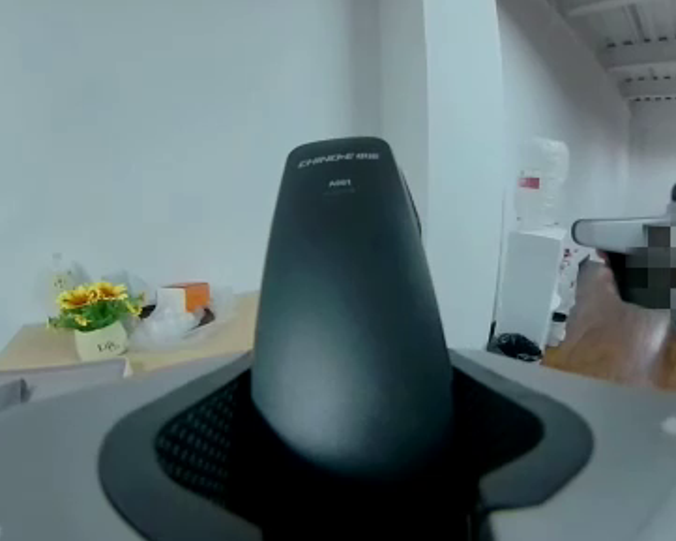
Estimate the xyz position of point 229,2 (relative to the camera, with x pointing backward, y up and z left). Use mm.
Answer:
(-597, 792, 349)

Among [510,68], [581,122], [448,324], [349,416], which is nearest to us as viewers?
[349,416]

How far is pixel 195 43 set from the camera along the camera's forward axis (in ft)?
1.984

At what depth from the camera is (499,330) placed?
4.937 ft

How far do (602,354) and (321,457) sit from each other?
230.3 cm

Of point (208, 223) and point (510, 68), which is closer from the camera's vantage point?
point (208, 223)

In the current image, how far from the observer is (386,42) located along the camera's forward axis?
0.892m

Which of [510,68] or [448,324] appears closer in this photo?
[448,324]

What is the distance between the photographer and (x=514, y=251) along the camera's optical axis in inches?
51.27

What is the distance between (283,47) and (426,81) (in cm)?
49.7

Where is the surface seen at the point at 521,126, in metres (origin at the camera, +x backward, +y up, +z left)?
(-1.533, 0.945, -1.254)

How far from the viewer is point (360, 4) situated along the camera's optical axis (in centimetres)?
80.9

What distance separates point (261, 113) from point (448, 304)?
39.90 inches

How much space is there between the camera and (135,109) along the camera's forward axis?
0.595 meters

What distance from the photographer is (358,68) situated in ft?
2.972

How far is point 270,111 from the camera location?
31.41 inches

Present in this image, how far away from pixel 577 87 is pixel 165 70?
333.4 centimetres
